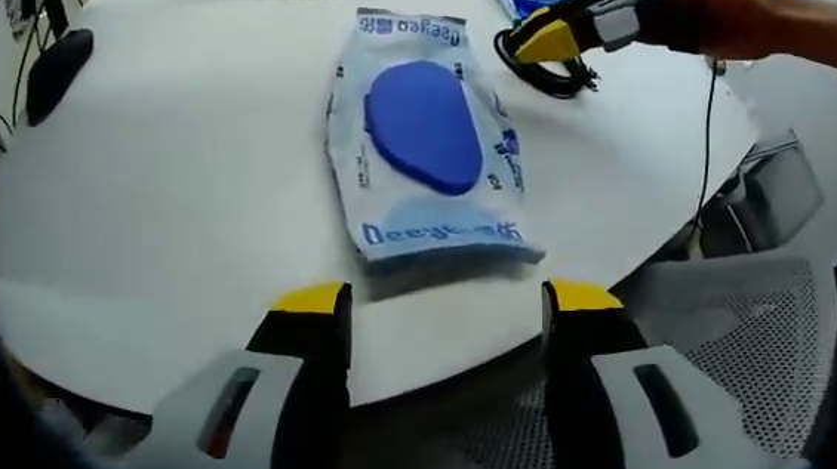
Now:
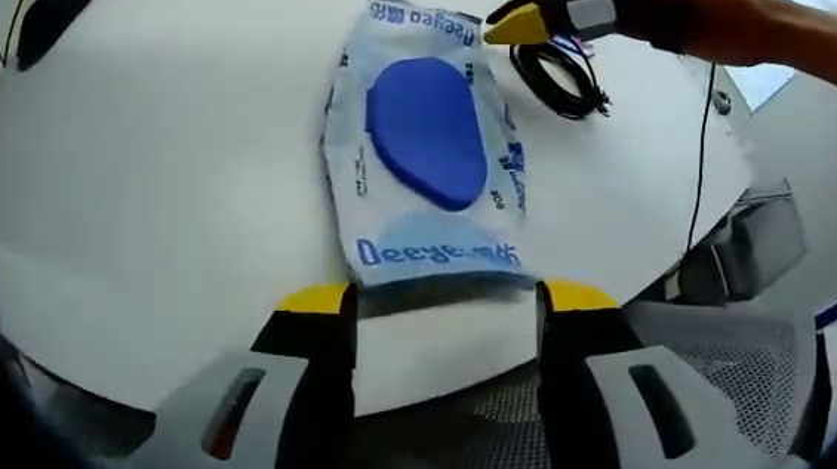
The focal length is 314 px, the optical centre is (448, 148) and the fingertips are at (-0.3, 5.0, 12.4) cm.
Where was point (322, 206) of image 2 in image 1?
[331, 202]
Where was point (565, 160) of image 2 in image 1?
[560, 139]
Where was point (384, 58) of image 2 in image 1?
[377, 66]
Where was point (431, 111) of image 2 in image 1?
[426, 109]
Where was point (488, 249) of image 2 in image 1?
[489, 227]
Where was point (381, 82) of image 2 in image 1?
[376, 87]
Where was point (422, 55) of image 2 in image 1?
[413, 59]
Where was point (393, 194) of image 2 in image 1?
[394, 184]
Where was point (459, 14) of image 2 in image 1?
[444, 17]
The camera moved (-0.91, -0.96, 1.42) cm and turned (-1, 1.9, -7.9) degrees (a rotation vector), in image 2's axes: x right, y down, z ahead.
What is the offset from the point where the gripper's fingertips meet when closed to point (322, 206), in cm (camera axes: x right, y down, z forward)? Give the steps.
Match in image 1: (331, 202)
Lens distortion: too large to triangulate
Estimated depth ≈ 13.9 cm
Right of the camera ≈ -6.0 cm
Down from the camera ≈ 2.8 cm
From the fingertips = (right, down, depth) − fingertips = (-6.0, 2.8, 13.9) − (-0.3, 5.0, 12.4) = (-5.7, -2.2, 1.5) cm
Would the fingertips close on that exact spot? no
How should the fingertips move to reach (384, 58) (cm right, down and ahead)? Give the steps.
Match in image 1: (377, 66)
Lens distortion: small
Corrected for the turn = (377, 66) rotated by (1, -1.9, 7.9) degrees = (378, 50)
Disparity in y = 50 − 58 = -8 px, too small to triangulate
Estimated depth ≈ 19.7 cm
Right of the camera ≈ -4.2 cm
Down from the camera ≈ -5.9 cm
From the fingertips = (right, down, depth) − fingertips = (-4.2, -5.9, 19.7) − (-0.3, 5.0, 12.4) = (-3.9, -10.9, 7.3) cm
Would the fingertips close on that exact spot? no
